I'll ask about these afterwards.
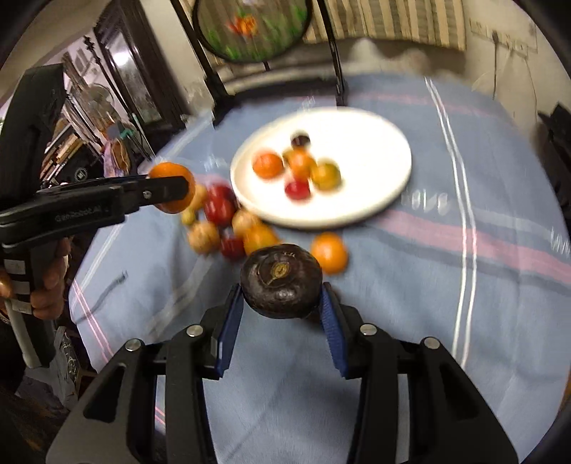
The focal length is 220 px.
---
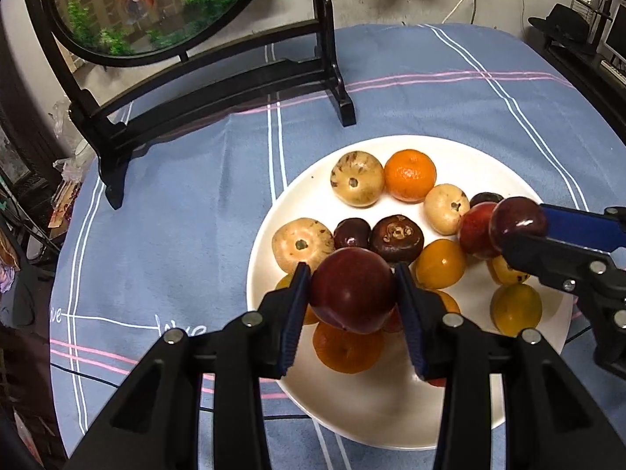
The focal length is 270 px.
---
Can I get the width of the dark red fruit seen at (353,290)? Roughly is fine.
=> 0.04 metres
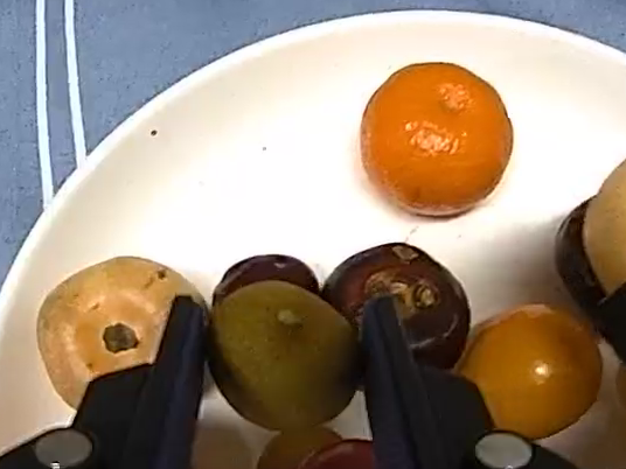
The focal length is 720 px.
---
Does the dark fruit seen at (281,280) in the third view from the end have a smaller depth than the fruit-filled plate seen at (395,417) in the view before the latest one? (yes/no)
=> yes
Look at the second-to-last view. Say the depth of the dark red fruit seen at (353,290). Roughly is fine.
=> 0.10 metres
